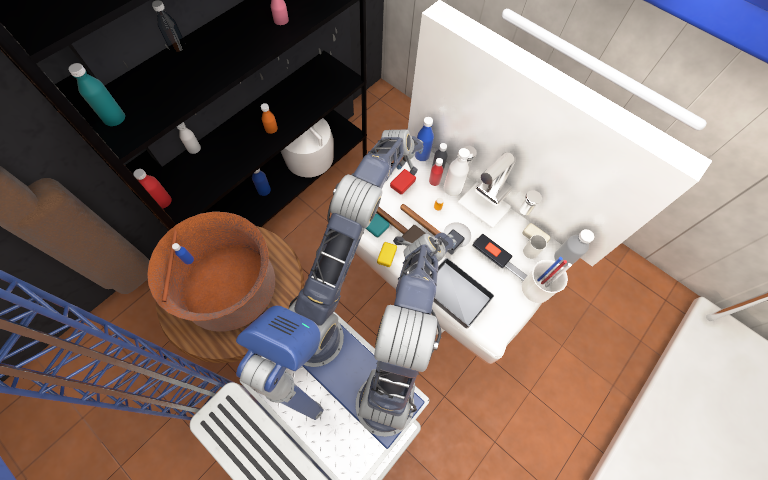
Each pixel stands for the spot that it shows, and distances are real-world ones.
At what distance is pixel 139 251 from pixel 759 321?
10.403ft

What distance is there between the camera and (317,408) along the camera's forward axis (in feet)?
3.543

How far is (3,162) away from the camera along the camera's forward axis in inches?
56.61

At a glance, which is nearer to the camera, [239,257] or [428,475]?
[239,257]

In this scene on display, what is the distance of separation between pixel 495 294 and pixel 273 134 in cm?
118.1

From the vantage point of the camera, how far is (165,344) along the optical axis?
215.5cm

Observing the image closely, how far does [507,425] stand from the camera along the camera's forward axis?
2.043 m

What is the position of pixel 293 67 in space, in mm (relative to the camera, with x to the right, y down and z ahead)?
(-433, -825, 2054)

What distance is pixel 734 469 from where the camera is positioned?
191.2 centimetres

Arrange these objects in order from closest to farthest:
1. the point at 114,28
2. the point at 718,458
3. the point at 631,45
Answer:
the point at 114,28 < the point at 631,45 < the point at 718,458

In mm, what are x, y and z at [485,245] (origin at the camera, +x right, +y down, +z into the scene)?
(347, 19, 1469)

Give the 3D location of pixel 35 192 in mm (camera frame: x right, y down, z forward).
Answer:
(-1248, -170, 1539)

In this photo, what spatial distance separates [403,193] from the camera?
1587mm

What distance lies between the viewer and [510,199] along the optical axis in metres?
1.540

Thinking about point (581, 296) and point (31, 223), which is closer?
point (31, 223)

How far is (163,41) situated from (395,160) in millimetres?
982

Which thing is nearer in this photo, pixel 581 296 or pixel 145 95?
pixel 145 95

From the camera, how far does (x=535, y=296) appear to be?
1.382m

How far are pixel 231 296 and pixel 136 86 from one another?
824mm

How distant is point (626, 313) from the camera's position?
90.66 inches

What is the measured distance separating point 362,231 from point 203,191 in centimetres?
105.2

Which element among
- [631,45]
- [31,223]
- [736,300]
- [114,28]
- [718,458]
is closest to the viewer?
[114,28]

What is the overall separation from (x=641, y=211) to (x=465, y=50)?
0.661m
